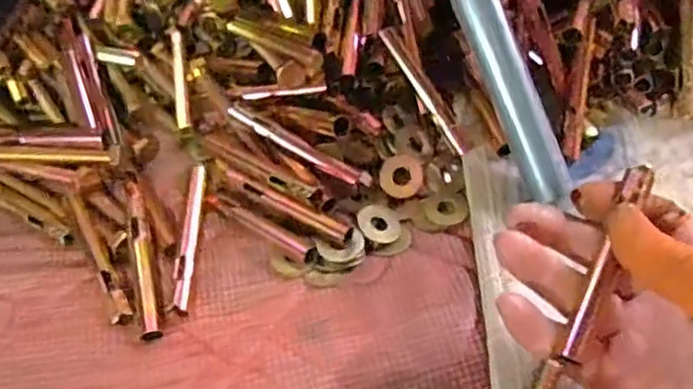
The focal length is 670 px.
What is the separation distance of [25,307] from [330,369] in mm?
161

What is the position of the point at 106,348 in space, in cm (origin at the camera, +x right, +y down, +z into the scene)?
(-11.6, 7.5, 32.6)

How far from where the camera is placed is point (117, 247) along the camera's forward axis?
357 mm

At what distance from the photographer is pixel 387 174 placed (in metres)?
0.382

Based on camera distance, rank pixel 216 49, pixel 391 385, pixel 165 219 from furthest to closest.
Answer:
1. pixel 216 49
2. pixel 165 219
3. pixel 391 385

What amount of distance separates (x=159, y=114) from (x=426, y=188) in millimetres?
177

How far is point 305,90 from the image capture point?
1.297 ft

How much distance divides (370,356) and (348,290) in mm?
41

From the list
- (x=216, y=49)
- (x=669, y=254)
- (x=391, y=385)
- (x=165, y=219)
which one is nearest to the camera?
(x=669, y=254)

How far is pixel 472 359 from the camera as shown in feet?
1.015

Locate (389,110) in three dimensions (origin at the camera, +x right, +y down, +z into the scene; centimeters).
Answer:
(2.6, -5.0, 40.4)

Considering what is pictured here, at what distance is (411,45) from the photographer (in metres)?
0.400

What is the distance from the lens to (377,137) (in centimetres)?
39.0

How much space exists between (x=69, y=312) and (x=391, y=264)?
16.5 centimetres

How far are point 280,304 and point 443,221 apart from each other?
10.1 cm

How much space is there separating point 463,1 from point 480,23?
0.58 inches

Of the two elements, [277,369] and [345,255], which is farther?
[345,255]

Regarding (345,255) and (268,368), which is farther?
(345,255)

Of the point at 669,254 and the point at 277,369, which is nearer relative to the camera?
the point at 669,254

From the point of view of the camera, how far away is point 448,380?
1.007ft

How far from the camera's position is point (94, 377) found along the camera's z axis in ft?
1.049

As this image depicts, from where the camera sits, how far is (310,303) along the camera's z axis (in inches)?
13.35

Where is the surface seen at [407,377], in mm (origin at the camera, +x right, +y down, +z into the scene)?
(29, 86, 309)
